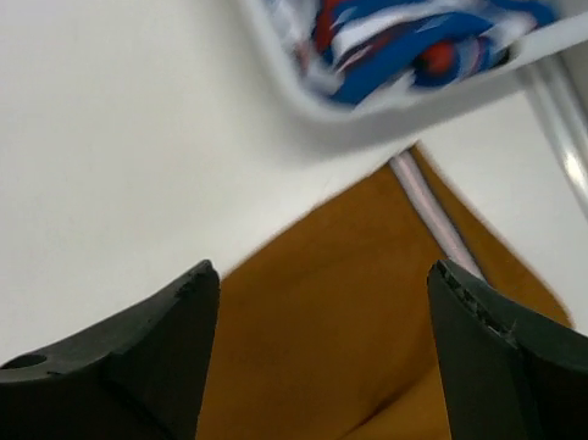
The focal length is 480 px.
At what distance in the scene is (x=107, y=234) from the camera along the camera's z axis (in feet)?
1.25

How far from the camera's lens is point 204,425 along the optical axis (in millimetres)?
357

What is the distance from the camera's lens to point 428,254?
1.198 ft

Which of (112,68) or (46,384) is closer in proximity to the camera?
(46,384)

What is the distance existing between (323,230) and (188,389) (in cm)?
25.9

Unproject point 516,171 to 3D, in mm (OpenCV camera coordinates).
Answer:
(177, -39, 369)

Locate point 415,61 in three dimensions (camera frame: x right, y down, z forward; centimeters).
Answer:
(6.6, -8.6, 25.2)

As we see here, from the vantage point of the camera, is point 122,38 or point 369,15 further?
point 122,38

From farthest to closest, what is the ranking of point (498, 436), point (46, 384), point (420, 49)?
point (420, 49)
point (498, 436)
point (46, 384)

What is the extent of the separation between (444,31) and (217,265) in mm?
232

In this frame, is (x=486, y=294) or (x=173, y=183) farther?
(x=173, y=183)

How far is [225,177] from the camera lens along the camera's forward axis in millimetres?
380

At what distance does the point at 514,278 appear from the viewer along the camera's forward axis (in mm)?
358

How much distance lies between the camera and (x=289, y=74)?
278mm

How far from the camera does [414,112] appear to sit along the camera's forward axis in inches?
14.86

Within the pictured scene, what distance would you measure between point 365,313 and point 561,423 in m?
0.30

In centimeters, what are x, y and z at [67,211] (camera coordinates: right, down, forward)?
(-17.6, -0.7, 38.3)

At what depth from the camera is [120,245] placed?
37.9 centimetres

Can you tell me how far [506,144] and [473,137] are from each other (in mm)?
27

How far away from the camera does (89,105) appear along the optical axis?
1.284ft

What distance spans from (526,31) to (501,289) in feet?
0.62

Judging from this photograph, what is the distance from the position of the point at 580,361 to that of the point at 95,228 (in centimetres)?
36.9

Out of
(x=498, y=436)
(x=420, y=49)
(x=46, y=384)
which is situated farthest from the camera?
(x=420, y=49)
